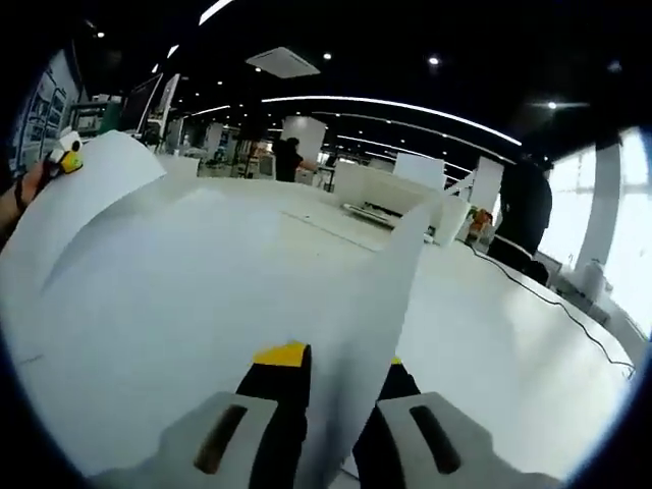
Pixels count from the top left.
Query: The surface at (315,125) is how far from the camera? A rough figure will do. Answer in a sentence.
Result: The camera sees the surface at (315,125) at a depth of 4.9 m.
Query: What's the distance from my viewpoint to the surface at (232,121)? A rough figure will do. Answer in a sentence.
Result: The distance from the camera to the surface at (232,121) is 4.3 m.
Query: Guess how far the surface at (456,329) is from the lens. A rough figure will do. Answer in a sentence.
Result: In this image, the depth of the surface at (456,329) is roughly 0.2 m.
Query: Using depth, how far is the surface at (194,236) from the surface at (215,139)? A rough figure will do. Answer in a sentence.
Result: The actual distance between the surface at (194,236) and the surface at (215,139) is close to 5.6 m.
Query: Which one is less deep in the scene, the surface at (349,271) or the surface at (215,139)? Answer in a sentence.
Result: When the surface at (349,271) and the surface at (215,139) are compared by distance to the camera, the closer is the surface at (349,271).
Query: Please tell me the depth of the surface at (288,129) as seen from the camera. A rough figure will do. Answer in a sentence.
Result: The camera is separated from the surface at (288,129) by 5.0 m.
